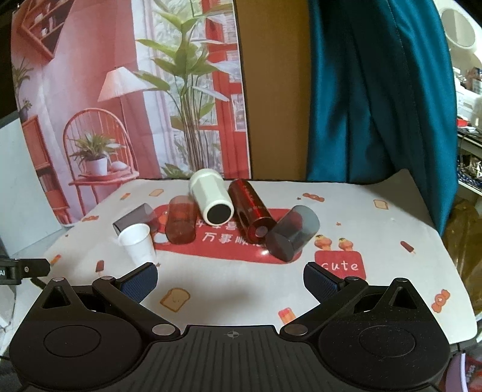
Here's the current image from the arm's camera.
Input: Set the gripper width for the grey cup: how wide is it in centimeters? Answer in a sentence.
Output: Side to side, the width of the grey cup is about 6.5 cm.
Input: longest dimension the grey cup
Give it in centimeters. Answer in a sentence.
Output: The actual length of the grey cup is close to 11.2 cm.
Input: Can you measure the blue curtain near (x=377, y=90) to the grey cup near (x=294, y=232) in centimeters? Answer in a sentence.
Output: Measured point to point, the blue curtain and the grey cup are 38.0 cm apart.
